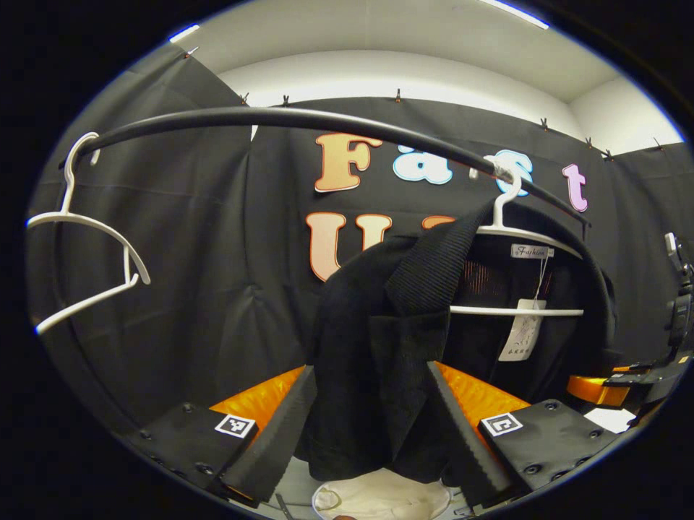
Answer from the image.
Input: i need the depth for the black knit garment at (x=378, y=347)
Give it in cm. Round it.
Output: Its depth is about 22 cm.
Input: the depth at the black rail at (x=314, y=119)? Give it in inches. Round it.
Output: Close to 5 in.
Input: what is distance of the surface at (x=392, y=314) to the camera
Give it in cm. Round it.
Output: 23 cm or so.
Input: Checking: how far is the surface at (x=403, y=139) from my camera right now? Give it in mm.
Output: It's 155 mm away.
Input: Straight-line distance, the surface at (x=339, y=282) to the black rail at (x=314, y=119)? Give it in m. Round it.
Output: About 0.19 m apart.
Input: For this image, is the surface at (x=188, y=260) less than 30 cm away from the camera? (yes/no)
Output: No
